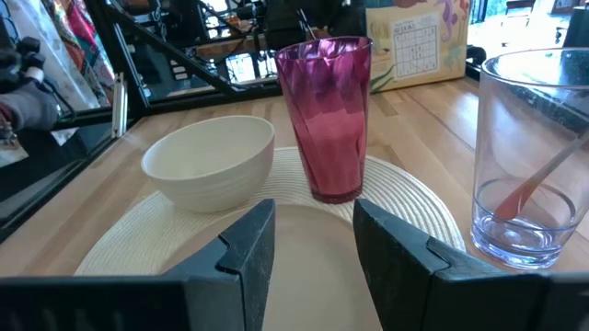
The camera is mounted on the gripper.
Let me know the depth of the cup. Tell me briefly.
In camera coordinates, the cup has a depth of 26.7 centimeters.
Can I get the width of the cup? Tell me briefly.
From the image, the width of the cup is estimated at 7.3 centimeters.
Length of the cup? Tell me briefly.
The overall length of the cup works out to 17.0 centimeters.
